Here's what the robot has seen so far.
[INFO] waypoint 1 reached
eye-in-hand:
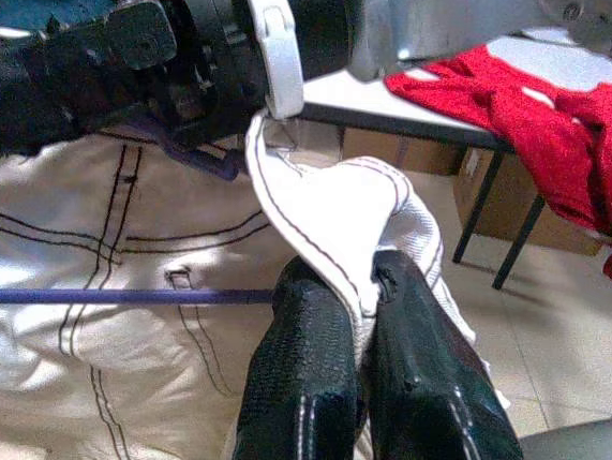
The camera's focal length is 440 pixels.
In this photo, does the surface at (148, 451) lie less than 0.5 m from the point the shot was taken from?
Yes
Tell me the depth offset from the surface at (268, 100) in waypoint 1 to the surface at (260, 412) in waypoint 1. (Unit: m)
-0.099 m
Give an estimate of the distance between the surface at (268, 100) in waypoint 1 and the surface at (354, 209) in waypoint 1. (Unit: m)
0.081 m
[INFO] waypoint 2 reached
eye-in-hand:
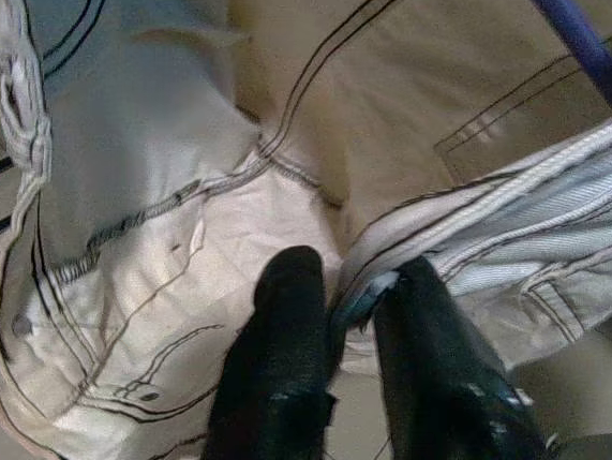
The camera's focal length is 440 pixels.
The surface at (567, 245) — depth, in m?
0.102 m
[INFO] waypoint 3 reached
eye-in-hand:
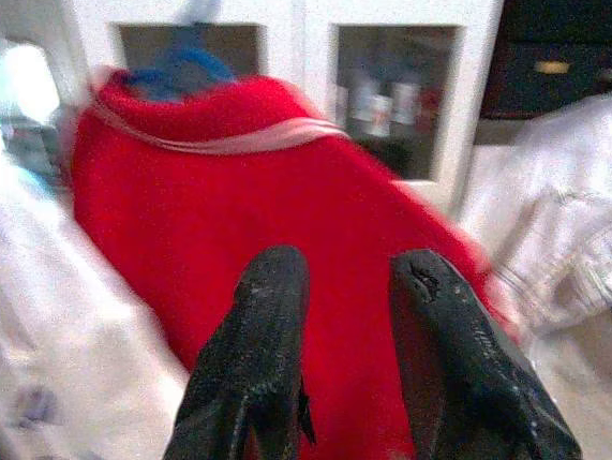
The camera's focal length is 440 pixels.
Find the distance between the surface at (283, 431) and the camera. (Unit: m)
0.061 m
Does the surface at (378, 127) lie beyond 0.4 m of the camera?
Yes
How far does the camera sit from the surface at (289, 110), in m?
0.221 m
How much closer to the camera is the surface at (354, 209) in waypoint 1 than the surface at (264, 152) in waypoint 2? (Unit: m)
0.249 m
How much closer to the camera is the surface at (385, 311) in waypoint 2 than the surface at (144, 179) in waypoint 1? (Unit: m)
0.126 m
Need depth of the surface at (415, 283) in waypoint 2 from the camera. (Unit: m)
0.074 m
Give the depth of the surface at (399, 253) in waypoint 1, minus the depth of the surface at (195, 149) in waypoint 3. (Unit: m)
-0.180 m
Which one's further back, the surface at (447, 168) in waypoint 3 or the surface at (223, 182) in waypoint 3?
The surface at (447, 168) in waypoint 3
